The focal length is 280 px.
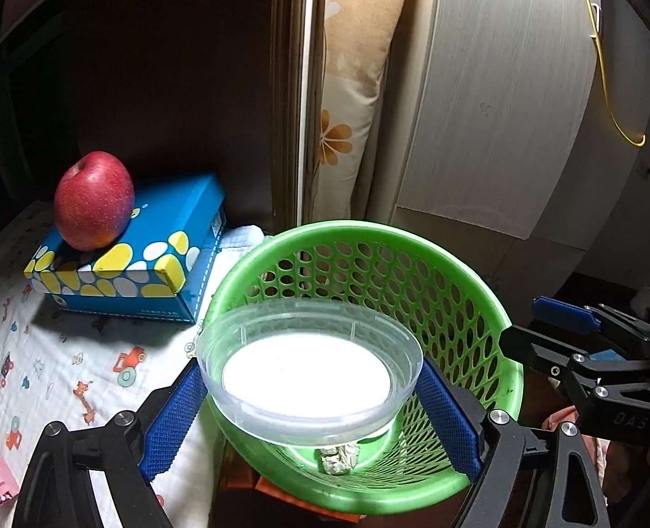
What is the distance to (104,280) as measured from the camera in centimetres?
18.9

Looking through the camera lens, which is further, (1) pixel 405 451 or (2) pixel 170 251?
(1) pixel 405 451

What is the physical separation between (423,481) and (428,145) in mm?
512

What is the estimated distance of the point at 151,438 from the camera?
0.191 ft

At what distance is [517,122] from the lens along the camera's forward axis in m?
0.394

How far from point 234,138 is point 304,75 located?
12.78 inches

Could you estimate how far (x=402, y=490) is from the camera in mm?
124

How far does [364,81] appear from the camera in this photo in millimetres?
469

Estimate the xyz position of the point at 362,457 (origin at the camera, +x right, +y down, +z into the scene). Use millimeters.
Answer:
(55, 263, 318)

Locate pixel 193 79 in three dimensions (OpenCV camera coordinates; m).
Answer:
(-0.131, -0.194, 0.223)

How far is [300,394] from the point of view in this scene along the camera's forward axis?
107 mm

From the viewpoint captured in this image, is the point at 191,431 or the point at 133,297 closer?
the point at 191,431

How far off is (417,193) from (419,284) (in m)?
0.300

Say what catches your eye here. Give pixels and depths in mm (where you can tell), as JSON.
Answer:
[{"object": "green basket", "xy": [462, 294], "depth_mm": 269}, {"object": "clear plastic lid", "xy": [308, 377]}]

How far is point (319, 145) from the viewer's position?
590 millimetres

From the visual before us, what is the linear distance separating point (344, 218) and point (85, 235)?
61.7 centimetres

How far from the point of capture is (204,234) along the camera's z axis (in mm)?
254

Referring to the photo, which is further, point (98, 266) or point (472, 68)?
point (472, 68)
